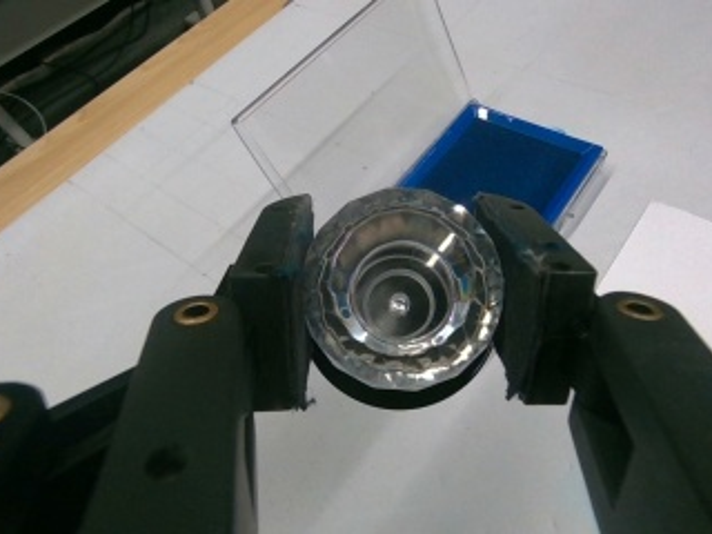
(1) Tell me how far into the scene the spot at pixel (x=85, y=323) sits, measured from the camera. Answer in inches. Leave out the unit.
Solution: 10.7
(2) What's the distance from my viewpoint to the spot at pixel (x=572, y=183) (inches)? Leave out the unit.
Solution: 9.8
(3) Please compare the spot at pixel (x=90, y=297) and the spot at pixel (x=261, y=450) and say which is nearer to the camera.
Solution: spot at pixel (x=261, y=450)
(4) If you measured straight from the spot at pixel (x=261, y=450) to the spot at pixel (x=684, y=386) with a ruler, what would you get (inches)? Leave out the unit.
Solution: 7.5
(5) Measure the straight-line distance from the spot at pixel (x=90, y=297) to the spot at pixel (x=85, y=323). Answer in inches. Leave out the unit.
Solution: 0.7
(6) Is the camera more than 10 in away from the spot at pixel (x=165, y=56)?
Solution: yes
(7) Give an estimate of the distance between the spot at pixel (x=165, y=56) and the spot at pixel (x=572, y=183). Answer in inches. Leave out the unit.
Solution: 15.1
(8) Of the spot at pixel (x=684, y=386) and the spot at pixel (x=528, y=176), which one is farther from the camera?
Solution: spot at pixel (x=528, y=176)
